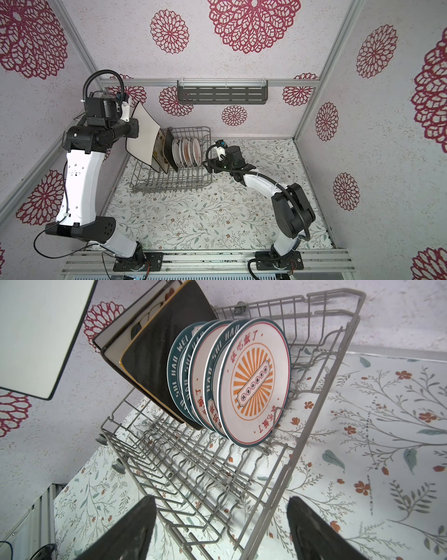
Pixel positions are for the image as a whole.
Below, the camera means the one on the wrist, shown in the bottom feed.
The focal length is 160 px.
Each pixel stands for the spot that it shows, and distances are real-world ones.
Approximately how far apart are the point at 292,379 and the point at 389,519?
247 mm

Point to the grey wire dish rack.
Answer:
(321, 396)

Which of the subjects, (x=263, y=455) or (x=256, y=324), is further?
(x=263, y=455)

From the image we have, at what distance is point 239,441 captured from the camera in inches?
9.27

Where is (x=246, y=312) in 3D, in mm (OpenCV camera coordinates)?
(67, -272, 435)

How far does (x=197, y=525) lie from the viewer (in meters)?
0.272

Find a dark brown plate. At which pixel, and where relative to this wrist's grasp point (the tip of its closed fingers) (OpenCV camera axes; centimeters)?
(155, 353), offset (-11.2, -15.0, 17.1)

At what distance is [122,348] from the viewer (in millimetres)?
276

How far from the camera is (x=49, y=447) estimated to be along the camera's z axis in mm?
495

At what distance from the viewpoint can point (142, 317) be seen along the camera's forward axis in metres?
0.285

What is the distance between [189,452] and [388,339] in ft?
1.494

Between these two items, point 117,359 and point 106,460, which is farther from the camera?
point 106,460

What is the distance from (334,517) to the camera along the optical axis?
0.207 m

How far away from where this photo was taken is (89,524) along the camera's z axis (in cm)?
37.6

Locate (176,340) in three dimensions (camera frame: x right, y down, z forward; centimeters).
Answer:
(-7.3, -11.4, 25.3)

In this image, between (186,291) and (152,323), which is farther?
(186,291)

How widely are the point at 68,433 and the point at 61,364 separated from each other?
0.425 m

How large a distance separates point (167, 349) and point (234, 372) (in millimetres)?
143

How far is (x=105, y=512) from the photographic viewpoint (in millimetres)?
373
